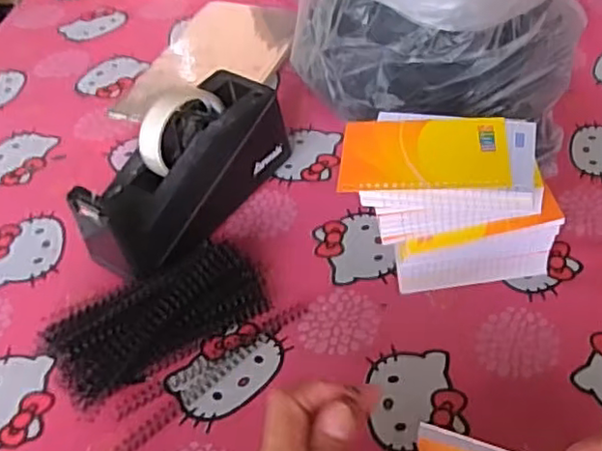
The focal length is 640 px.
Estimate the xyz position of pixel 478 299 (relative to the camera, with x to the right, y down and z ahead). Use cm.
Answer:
(15.7, 6.6, 54.5)

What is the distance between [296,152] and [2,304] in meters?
0.303

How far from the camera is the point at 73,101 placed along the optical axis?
2.783ft

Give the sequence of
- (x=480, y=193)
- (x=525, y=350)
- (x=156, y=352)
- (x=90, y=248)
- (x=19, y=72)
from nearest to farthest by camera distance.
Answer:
(x=480, y=193)
(x=525, y=350)
(x=156, y=352)
(x=90, y=248)
(x=19, y=72)

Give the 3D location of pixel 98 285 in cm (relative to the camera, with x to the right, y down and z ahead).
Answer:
(-17.7, 5.2, 64.4)

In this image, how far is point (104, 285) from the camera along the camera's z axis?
643 mm

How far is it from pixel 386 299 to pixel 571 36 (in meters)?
0.374

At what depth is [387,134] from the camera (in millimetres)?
513

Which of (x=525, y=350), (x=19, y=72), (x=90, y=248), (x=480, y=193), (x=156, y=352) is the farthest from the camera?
(x=19, y=72)

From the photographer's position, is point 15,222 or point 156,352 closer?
point 156,352

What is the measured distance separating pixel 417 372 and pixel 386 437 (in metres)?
0.057

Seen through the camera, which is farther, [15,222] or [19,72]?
[19,72]

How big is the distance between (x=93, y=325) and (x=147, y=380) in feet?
0.199

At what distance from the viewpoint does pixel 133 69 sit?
2.892 ft

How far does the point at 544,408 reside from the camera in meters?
0.474

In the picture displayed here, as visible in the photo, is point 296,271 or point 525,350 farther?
point 296,271

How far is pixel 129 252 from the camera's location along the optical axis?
60.6 centimetres

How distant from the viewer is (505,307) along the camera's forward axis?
53.5cm

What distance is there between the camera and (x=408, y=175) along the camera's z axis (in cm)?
48.1

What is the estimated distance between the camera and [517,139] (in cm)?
48.5

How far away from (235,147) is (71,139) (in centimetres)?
25.9

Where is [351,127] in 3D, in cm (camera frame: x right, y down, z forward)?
(4.4, -8.1, 52.6)

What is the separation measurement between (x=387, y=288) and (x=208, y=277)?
153 millimetres
